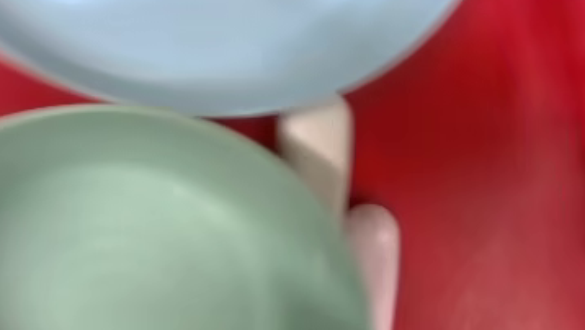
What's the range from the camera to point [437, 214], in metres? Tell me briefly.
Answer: 0.181 metres, roughly.
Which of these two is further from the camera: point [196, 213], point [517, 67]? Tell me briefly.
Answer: It would be point [517, 67].
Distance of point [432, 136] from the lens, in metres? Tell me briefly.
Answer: Roughly 0.179 metres.
